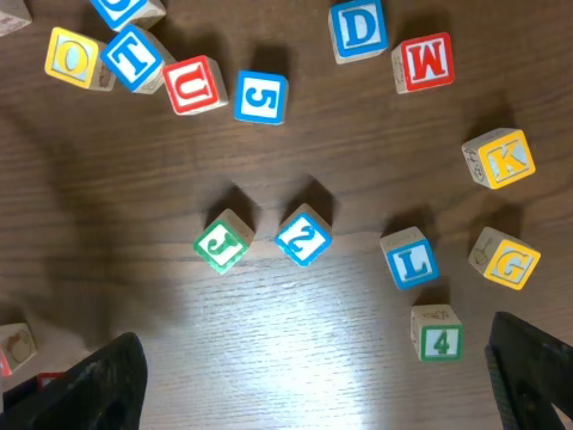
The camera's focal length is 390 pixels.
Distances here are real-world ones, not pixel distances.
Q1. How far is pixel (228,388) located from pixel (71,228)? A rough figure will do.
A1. about 18 centimeters

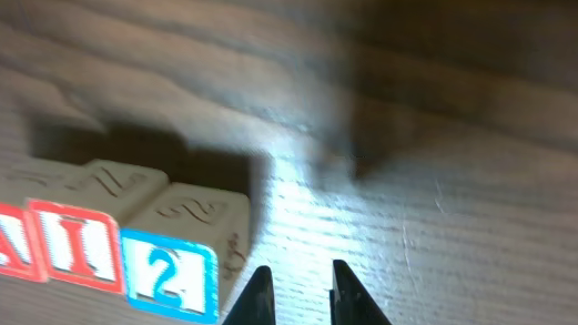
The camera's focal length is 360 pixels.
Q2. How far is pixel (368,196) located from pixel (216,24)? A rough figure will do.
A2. about 7 centimeters

